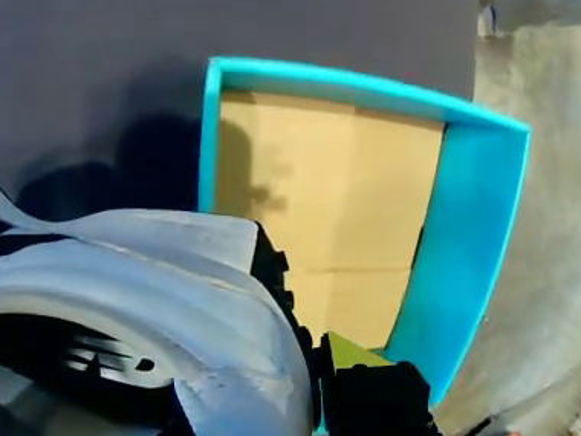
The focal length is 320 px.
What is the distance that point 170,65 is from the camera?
293 mm

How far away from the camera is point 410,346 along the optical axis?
0.421 m

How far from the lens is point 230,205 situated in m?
0.352

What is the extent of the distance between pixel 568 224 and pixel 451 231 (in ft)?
7.264

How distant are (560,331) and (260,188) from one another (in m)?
3.392

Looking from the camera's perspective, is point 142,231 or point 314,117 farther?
point 314,117

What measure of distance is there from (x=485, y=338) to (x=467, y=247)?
6.575 ft

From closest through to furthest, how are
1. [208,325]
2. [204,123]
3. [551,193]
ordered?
[208,325], [204,123], [551,193]

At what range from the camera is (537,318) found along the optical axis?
192.7cm

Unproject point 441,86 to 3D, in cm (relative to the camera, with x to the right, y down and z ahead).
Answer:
(19.5, -17.1, 36.1)

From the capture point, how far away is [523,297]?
5.790 feet

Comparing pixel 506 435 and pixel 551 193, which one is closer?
pixel 551 193

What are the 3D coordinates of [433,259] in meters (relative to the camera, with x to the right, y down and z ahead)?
(0.187, 0.054, 0.390)

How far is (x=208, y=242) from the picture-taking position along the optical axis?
0.392ft

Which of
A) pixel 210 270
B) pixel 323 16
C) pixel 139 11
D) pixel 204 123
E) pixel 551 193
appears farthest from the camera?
pixel 551 193

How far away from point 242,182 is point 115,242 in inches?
9.58

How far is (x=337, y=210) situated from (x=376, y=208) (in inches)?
2.08

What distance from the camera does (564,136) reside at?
142.4cm

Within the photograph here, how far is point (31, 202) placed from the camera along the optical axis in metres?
0.298

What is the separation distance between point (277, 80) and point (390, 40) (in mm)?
201

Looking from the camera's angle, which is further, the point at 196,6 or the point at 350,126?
the point at 350,126

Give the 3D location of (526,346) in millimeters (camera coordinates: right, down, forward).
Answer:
(1986, 1099, 2024)

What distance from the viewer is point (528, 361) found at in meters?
2.140
